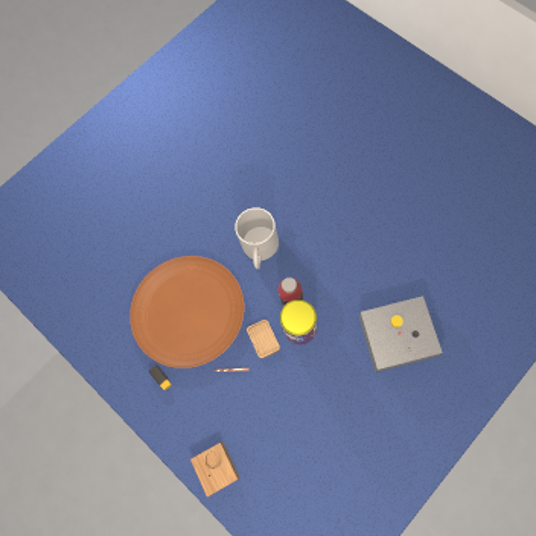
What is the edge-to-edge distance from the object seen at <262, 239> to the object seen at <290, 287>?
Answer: roughly 67 mm
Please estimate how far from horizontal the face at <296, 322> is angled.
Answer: roughly 0 deg
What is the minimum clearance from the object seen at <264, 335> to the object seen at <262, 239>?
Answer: roughly 113 mm
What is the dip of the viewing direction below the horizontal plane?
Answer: roughly 70 deg
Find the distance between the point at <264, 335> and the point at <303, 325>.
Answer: roughly 141 mm
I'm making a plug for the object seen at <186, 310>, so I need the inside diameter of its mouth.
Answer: roughly 252 mm
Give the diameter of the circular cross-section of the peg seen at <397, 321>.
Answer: roughly 25 mm
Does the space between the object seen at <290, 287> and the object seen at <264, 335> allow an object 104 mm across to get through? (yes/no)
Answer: no
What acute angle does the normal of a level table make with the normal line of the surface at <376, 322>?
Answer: roughly 0 deg
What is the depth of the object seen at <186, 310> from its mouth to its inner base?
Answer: roughly 14 mm
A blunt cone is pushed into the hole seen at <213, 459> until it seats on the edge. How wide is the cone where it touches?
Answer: roughly 34 mm
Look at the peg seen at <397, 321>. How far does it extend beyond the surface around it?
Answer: roughly 11 mm
